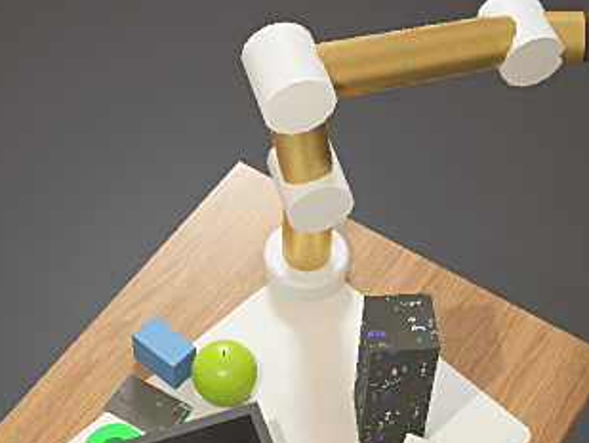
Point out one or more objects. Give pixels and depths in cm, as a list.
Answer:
- block (164, 352): 156.7 cm

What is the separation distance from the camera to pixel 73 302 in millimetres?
2607

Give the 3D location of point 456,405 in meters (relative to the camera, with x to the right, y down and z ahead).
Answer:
(0.182, 0.207, 1.588)

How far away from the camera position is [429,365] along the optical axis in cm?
142.7

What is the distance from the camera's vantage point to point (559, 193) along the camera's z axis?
2.794 meters

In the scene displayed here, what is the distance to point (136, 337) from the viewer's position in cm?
157.9

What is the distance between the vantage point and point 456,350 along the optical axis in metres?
1.634

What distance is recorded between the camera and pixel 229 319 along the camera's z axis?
65.11 inches

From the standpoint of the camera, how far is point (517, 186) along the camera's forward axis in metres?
2.803

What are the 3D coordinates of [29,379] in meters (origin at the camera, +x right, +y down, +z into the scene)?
(-0.463, 0.275, 2.505)

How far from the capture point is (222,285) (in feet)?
5.525
